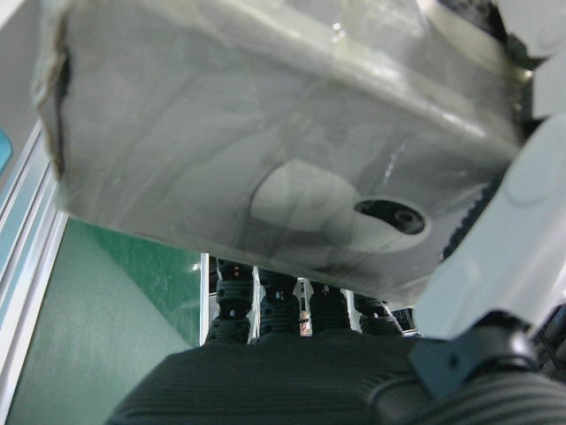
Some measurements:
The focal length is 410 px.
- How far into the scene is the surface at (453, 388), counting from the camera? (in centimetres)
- I'd say 6.8 cm.
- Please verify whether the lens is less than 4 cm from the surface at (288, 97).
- no
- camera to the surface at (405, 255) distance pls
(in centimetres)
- The camera is 11.9 cm from the surface at (405, 255).
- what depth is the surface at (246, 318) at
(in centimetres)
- 16.0 cm.
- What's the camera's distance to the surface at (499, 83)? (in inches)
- Around 3.7 in.
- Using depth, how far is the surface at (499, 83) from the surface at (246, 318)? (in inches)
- Around 4.6 in.
